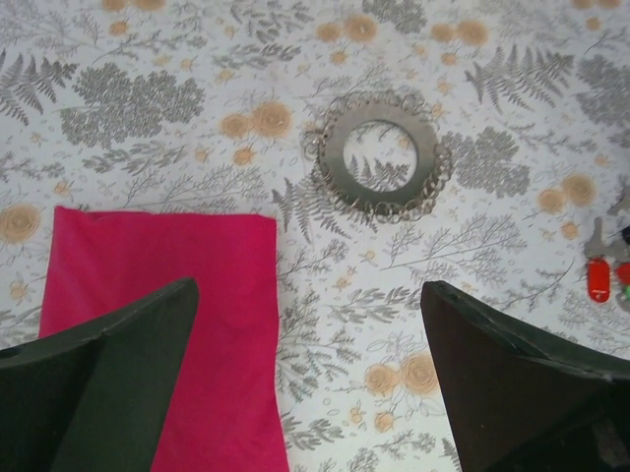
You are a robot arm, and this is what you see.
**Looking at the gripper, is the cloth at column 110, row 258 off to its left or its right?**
left

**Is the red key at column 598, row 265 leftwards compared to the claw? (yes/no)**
No

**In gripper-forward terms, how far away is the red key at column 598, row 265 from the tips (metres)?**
0.16

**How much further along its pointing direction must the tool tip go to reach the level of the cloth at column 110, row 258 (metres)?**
0.14

